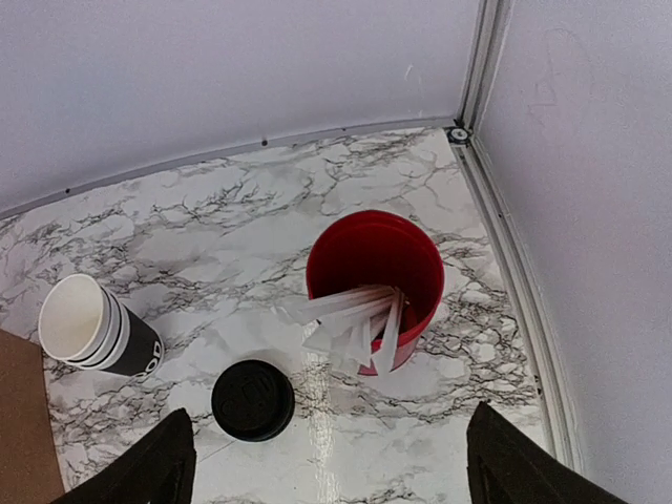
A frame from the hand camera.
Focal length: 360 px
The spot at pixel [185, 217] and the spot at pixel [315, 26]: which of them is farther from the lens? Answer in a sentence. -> The spot at pixel [185, 217] is deeper.
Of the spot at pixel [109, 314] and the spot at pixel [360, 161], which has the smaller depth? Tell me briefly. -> Should be the spot at pixel [109, 314].
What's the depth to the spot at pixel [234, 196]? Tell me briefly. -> About 0.506 metres.
